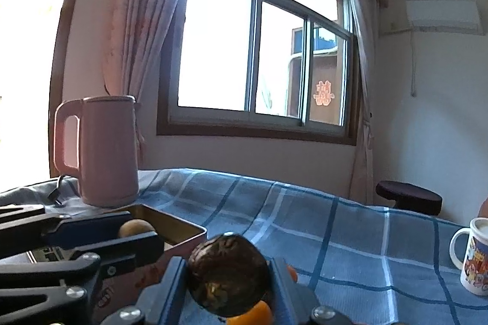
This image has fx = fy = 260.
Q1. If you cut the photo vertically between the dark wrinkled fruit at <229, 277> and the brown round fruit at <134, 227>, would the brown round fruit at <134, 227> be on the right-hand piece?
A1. no

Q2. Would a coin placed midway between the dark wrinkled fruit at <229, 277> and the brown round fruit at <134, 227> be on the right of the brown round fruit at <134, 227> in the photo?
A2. yes

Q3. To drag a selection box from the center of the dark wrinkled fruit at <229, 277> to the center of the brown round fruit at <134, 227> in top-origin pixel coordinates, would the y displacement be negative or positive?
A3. negative

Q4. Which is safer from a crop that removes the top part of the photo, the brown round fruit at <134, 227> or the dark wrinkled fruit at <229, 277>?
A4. the dark wrinkled fruit

